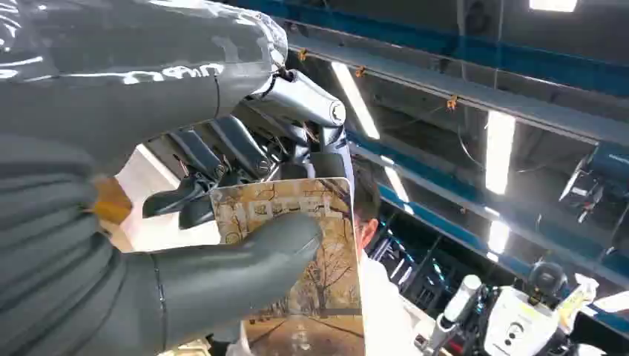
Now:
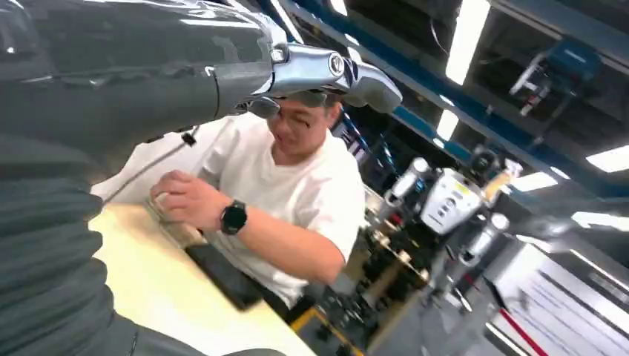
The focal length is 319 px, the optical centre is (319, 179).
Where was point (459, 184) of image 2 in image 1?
[524, 305]
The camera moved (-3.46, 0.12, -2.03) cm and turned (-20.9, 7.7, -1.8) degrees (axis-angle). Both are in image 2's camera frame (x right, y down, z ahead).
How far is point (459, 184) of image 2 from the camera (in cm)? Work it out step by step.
Same point in image 1: (524, 305)
Lens distortion: small
Corrected for the turn = (524, 305) rotated by (20.9, -7.7, 1.8) degrees = (454, 183)
Parallax in x = 454 - 459 = -5 px, too small to triangulate
Depth by eye ≈ 179.9 cm
